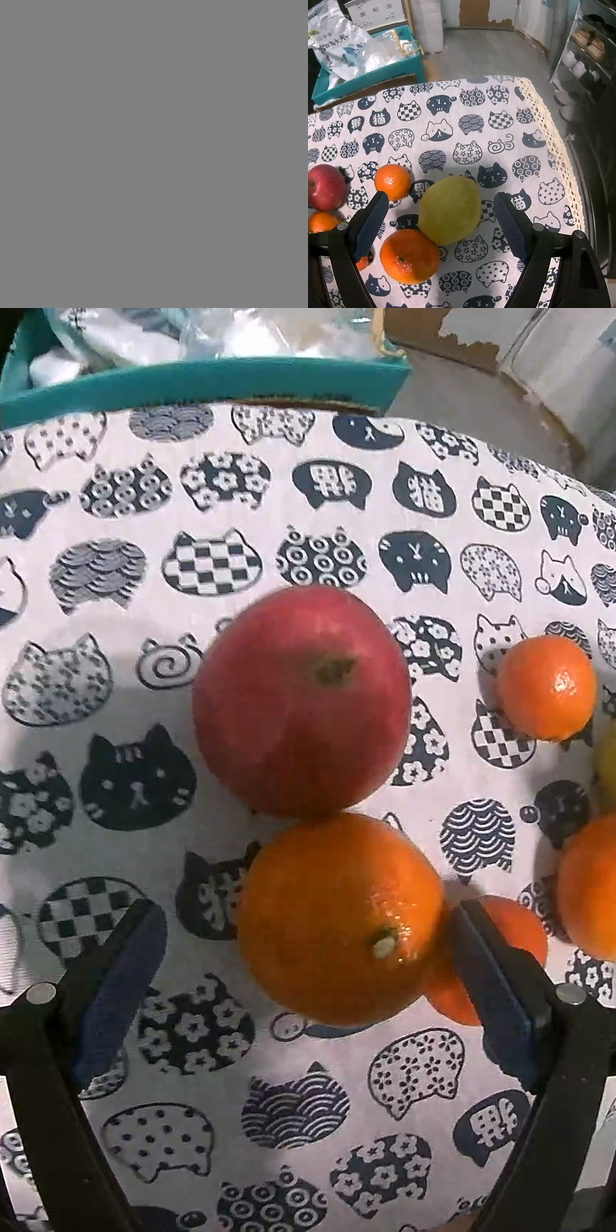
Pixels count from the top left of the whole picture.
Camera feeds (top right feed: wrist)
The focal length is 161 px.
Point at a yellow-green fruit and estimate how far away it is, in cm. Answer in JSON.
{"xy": [449, 210], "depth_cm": 14.6}
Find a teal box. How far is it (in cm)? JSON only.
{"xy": [371, 74], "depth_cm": 36.2}
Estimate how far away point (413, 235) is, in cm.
15.3
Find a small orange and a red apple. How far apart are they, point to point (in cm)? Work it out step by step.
Small orange: pixel (393, 178), depth ~ 18.5 cm
Red apple: pixel (324, 187), depth ~ 17.3 cm
Offset across the image ~ 10.3 cm
Depth offset = 18.5 - 17.3 = 1.2 cm
Straight-line distance = sqrt(offset across the image**2 + depth offset**2) = sqrt(10.3**2 + 1.2**2) = 10.4 cm
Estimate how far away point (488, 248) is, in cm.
17.0
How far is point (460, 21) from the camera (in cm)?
110.3
